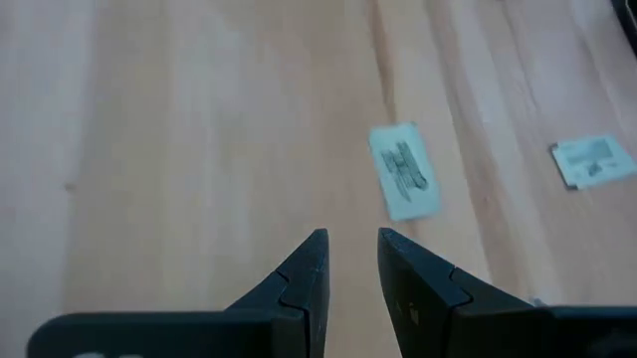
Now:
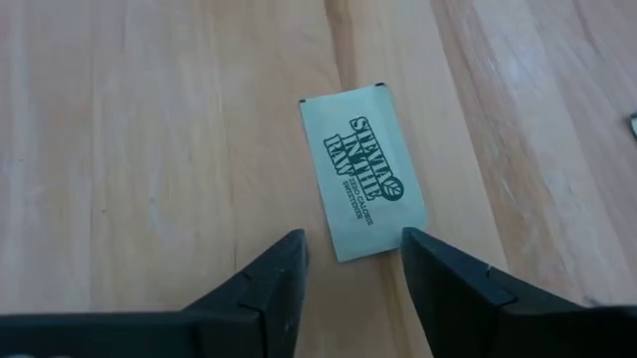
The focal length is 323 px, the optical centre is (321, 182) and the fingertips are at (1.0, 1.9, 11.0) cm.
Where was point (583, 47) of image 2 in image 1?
[528, 104]
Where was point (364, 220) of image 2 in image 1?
[406, 199]
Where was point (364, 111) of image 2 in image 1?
[404, 138]
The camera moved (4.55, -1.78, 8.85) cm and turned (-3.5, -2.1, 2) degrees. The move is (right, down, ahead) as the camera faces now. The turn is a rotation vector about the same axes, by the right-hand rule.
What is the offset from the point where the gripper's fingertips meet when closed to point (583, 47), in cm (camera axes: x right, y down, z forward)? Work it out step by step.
In image 1: (528, 104)
Lens distortion: small
Without the rotation = (528, 104) rotated by (3.5, 2.1, -2) degrees = (546, 73)
Shift in x = 546 - 583 = -37 px
Pixels from centre = 546 - 321 = 225 px
Depth = (focal length * move right - pixels from centre * move ahead) / shift = (323 * 4.55 - 225 * 8.85) / (-37) = (1469.65 - 1991.25) / (-37) = -521.6 / (-37) = 14.1 cm
Right of the camera: about 11.6 cm
Down from the camera: about -6.0 cm
From the fingertips = (right, down, depth) - fingertips = (11.6, -6.0, 14.1) - (1.0, 1.9, 11.0) = (10.6, -7.9, 3.1) cm
Is that point where the fingertips would close? no
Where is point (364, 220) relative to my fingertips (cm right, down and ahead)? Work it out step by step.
In image 1: (406, 199)
Lens distortion: small
Without the rotation = (406, 199) rotated by (3.5, 2.1, -2) degrees = (419, 176)
Shift in x = 419 - 364 = 55 px
Pixels from centre = 419 - 321 = 98 px
Depth = (focal length * move right - pixels from centre * move ahead) / shift = (323 * 4.55 - 98 * 8.85) / 55 = (1469.65 - 867.3) / 55 = 602.35 / 55 = 11.0 cm
Right of the camera = (x - centre x) * depth / focal length = (364 - 321) * 11.0 / 323 = 1.5 cm
Down from the camera = (y - centre y) * depth / focal length = (220 - 182) * 11.0 / 323 = 1.3 cm
From the fingertips = (right, down, depth) - fingertips = (1.5, 1.3, 11.0) - (1.0, 1.9, 11.0) = (0.5, -0.6, 0.0) cm
Is that point where the fingertips would close? yes
